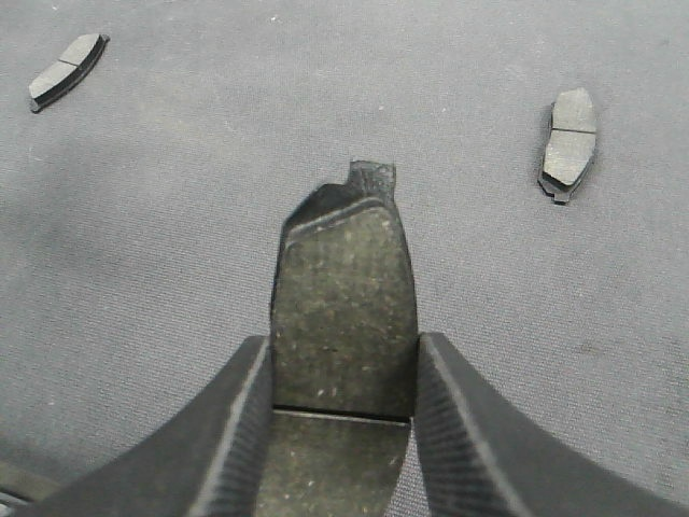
Input: What's the range from the camera to the spot at (62, 395)? Report lengths in inches.
Output: 14.9 inches
Input: Distance from camera: which is greater, the spot at (500, 424) or the spot at (295, 423)?
Output: the spot at (295, 423)
Input: Guess how far the spot at (426, 64) is from the lens. Report lengths in inches.
Output: 19.6 inches
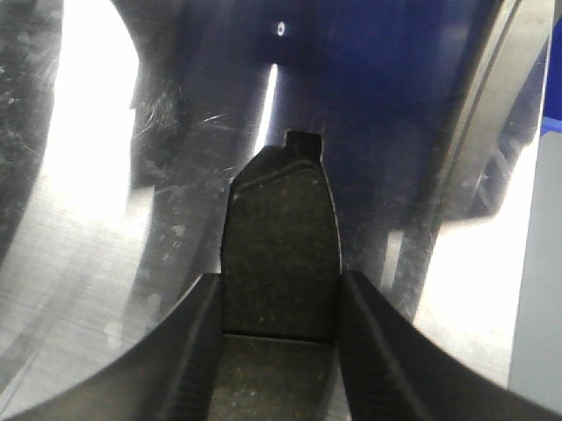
Input: What's the range from the camera to the spot at (105, 351)? Report lengths in inches.
Output: 13.4 inches
Input: Distance from camera: which is greater, the spot at (116, 308) or the spot at (393, 381)?
Output: the spot at (116, 308)
Input: Guess how far the spot at (486, 195) is from the lens. Report lengths in inches.
Output: 14.0 inches
